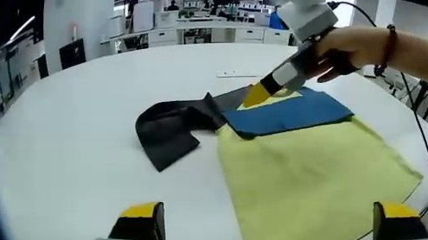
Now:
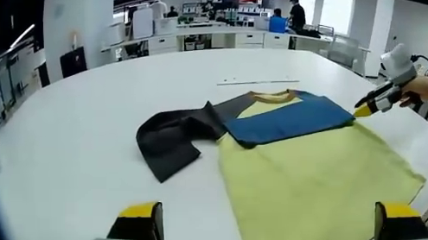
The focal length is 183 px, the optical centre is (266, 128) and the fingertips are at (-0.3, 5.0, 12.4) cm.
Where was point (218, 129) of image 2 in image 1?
[217, 119]
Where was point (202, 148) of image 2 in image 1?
[201, 138]
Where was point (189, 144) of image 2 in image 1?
[188, 134]
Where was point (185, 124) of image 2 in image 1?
[184, 114]
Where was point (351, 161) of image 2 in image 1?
[349, 155]
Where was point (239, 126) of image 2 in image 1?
[238, 117]
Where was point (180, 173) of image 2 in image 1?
[179, 162]
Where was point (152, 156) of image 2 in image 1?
[151, 145]
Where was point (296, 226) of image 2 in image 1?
[294, 217]
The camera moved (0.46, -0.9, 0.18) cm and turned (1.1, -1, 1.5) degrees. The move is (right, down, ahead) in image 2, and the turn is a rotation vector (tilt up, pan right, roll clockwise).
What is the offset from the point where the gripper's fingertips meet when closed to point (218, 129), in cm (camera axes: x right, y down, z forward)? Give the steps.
Same point in image 1: (217, 119)
Lens distortion: small
Corrected for the turn = (217, 119) rotated by (-1.1, 1, -1.5) degrees = (220, 124)
Shift in y = 124 - 129 = -5 px, too small to triangulate
Estimated depth ≈ 35.6 cm
Right of the camera ≈ -9.7 cm
Down from the camera ≈ 0.2 cm
From the fingertips = (right, down, depth) - fingertips = (-9.7, 0.2, 35.6) - (-0.3, 5.0, 12.4) = (-9.4, -4.8, 23.2) cm
Would the fingertips close on that exact spot? no
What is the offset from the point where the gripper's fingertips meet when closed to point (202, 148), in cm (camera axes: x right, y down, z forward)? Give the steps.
Same point in image 1: (201, 138)
Lens distortion: small
Corrected for the turn = (201, 138) rotated by (-1.1, 1, -1.5) degrees = (205, 143)
Shift in y = 143 - 148 = -5 px, too small to triangulate
Estimated depth ≈ 31.5 cm
Right of the camera ≈ -11.6 cm
Down from the camera ≈ 3.8 cm
From the fingertips = (right, down, depth) - fingertips = (-11.6, 3.8, 31.5) - (-0.3, 5.0, 12.4) = (-11.3, -1.2, 19.1) cm
Would the fingertips close on that exact spot? no
